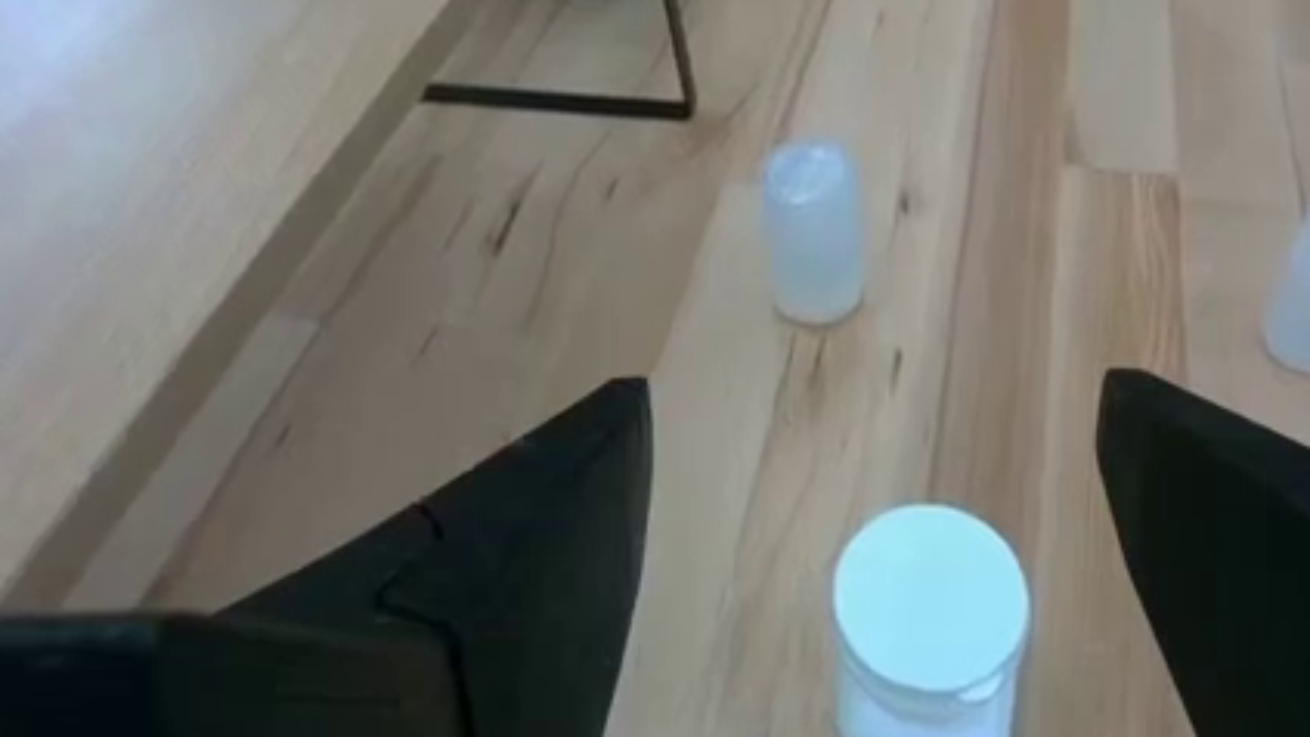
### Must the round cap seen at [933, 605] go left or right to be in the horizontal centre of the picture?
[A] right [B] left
[B] left

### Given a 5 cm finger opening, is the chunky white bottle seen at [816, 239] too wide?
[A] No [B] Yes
[A] No

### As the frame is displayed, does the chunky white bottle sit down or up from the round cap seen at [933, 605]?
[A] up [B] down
[A] up

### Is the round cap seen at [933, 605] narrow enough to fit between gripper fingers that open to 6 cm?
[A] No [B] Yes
[B] Yes

